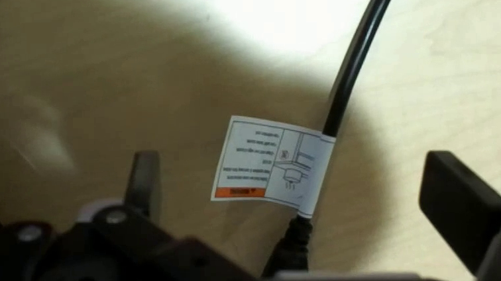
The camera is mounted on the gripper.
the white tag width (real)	5.7 cm
